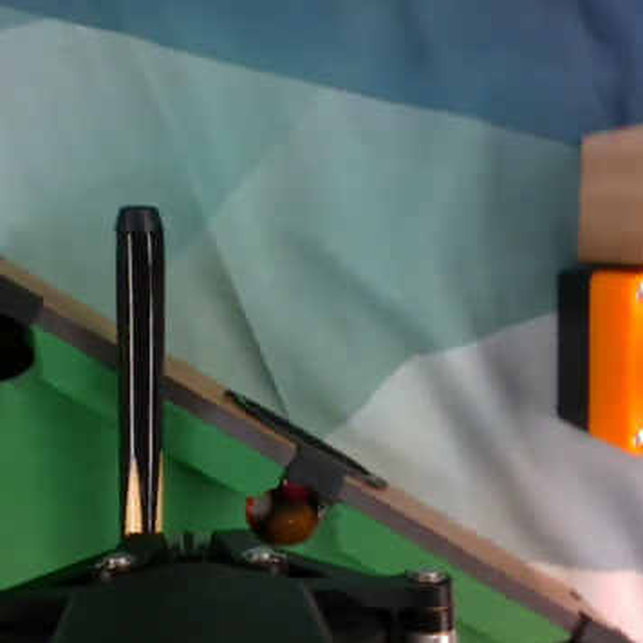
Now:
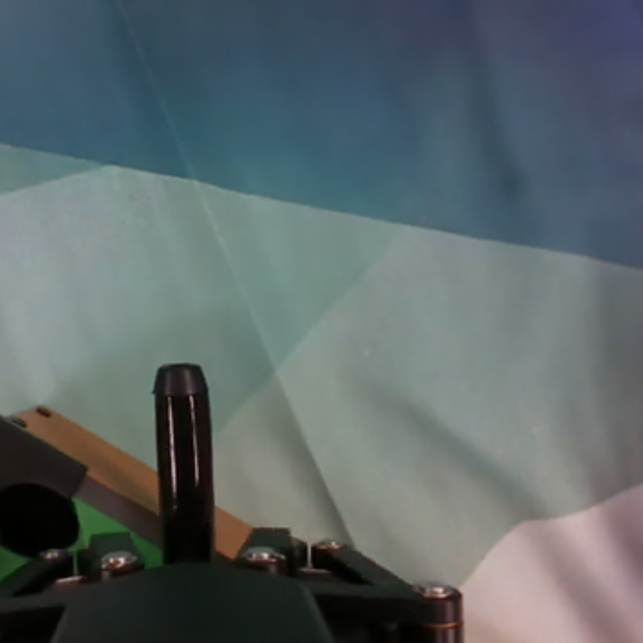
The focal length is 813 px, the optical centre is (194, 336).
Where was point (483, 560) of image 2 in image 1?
[379, 388]
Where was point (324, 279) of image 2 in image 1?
[252, 137]
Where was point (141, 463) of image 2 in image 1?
[86, 306]
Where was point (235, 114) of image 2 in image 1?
out of view
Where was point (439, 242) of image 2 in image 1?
[355, 106]
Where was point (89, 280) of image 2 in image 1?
[33, 133]
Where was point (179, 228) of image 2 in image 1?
[119, 85]
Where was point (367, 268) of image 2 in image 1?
[291, 128]
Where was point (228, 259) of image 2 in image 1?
[164, 116]
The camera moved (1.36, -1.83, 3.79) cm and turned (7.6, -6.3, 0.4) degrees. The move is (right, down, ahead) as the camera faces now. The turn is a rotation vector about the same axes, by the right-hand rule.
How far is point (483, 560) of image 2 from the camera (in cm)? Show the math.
Match in image 1: (379, 388)
Lens distortion: small
With the camera's turn undone = (379, 388) rotated by (-7.6, 6.3, -0.4) degrees = (481, 500)
Shift in y = 500 − 560 = -60 px
Pixels from centre = 500 − 336 = 164 px
Depth = (focal length × move down − pixels from centre × move ahead) / shift = (813 × (-1.83) − 164 × 3.79) / (-60) = (-1487.79 − 621.56) / (-60) = -2109.35 / (-60) = 35.2 cm
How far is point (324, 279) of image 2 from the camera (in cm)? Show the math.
Match in image 1: (252, 137)
Lens distortion: small
With the camera's turn undone = (252, 137) rotated by (-7.6, 6.3, -0.4) degrees = (340, 246)
Shift in y = 246 − 279 = -33 px
Pixels from centre = 246 − 336 = -90 px
Depth = (focal length × move down − pixels from centre × move ahead) / shift = (813 × (-1.83) − (-90) × 3.79) / (-33) = (-1487.79 − (-341.1)) / (-33) = -1146.69 / (-33) = 34.7 cm
